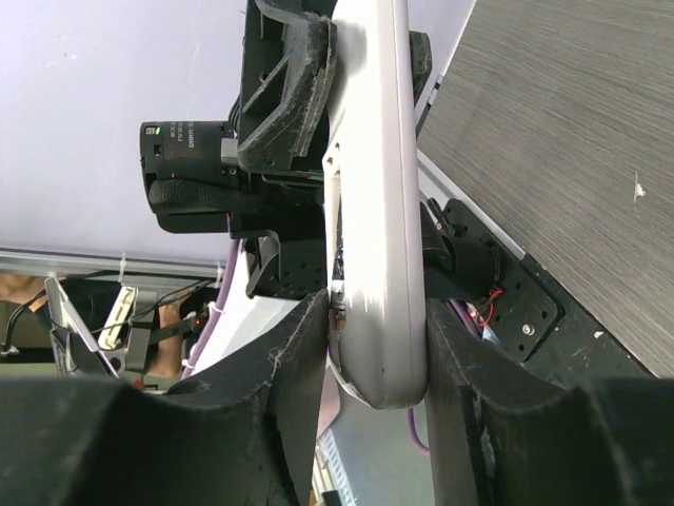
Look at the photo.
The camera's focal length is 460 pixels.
Which one's further back, the spot at pixel 374,467 or the spot at pixel 488,294? spot at pixel 374,467
In the actual world, the spot at pixel 79,218 is how far from the spot at pixel 374,467 (inches)? 20.4
At what distance from the camera does the spot at pixel 209,160 appear (inches)? 10.8
Please estimate how far the spot at pixel 294,128 lies from the spot at pixel 294,100. Give it in inches. 0.6
Could you work out the distance between the spot at pixel 488,294 and the spot at pixel 167,183 (inches)? 12.0
Please report the distance between the lens and the spot at pixel 294,128. Give it in inches. 6.3
What's the range from the camera to the spot at pixel 167,183 (inches)? 10.8
